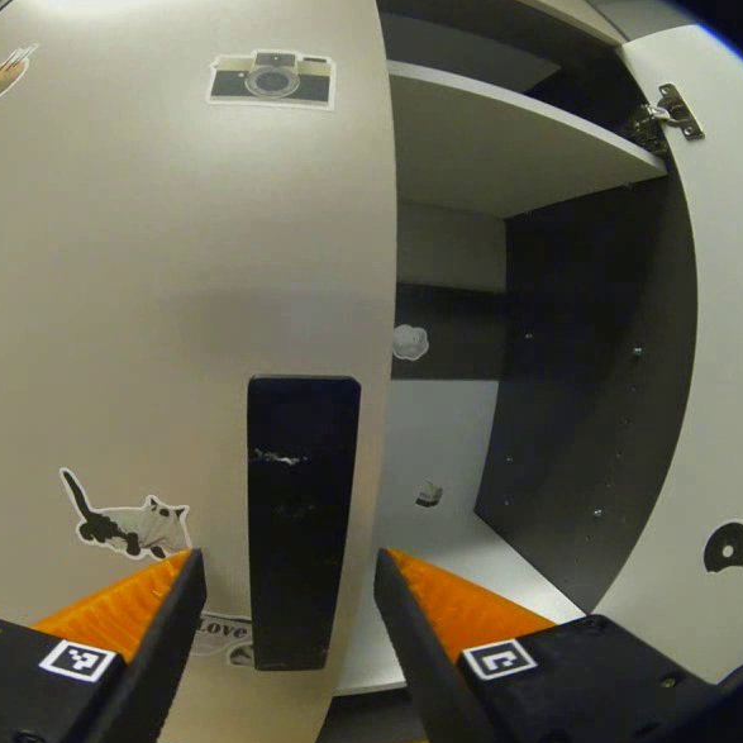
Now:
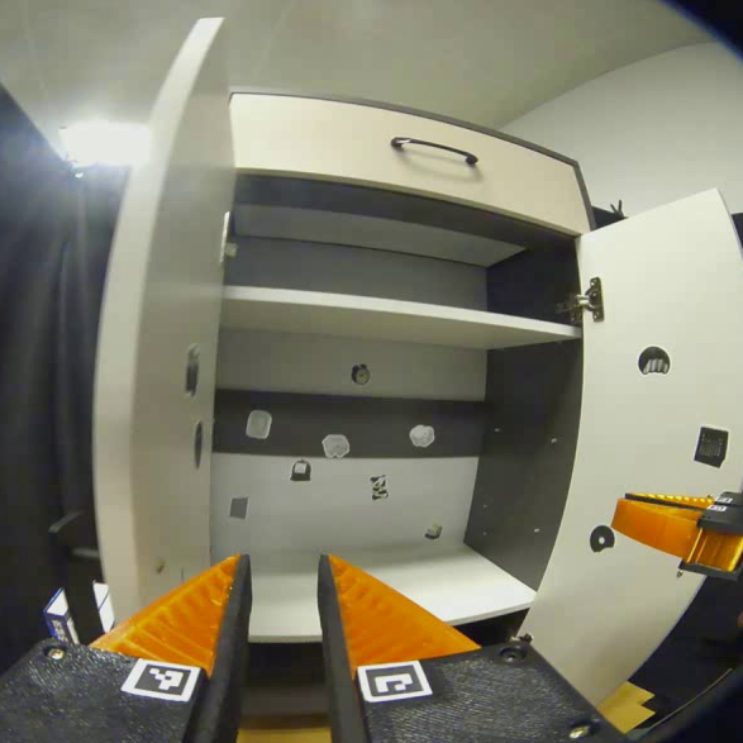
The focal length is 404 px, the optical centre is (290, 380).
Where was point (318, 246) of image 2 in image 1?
hidden
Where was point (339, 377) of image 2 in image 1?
hidden
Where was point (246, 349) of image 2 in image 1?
hidden
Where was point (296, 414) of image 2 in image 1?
hidden
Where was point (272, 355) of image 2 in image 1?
hidden
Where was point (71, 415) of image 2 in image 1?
hidden
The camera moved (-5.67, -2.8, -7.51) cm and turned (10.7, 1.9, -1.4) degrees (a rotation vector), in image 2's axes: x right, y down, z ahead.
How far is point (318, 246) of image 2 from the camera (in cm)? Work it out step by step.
Match in image 1: hidden, so can't triangulate
Estimated depth ≈ 29.6 cm
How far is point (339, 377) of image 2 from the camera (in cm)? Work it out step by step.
Match in image 1: hidden, so can't triangulate
Estimated depth ≈ 31.3 cm
